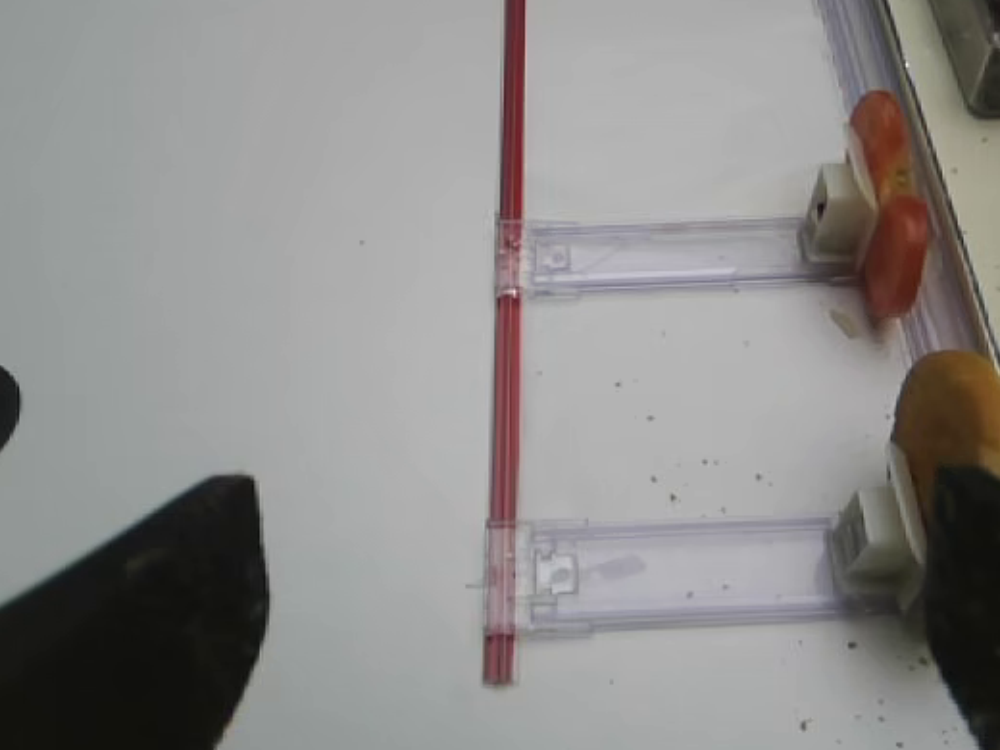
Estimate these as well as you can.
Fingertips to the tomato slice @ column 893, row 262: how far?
25.4 cm
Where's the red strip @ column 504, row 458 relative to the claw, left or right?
Left
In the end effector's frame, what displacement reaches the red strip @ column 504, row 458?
3.2 cm left / 10.9 cm down / 21.1 cm forward
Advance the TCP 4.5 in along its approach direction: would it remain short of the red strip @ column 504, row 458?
Yes
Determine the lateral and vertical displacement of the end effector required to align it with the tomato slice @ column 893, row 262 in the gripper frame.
11.2 cm right / 3.7 cm down
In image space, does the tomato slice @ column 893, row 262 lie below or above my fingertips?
Above
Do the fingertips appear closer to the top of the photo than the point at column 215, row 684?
Yes
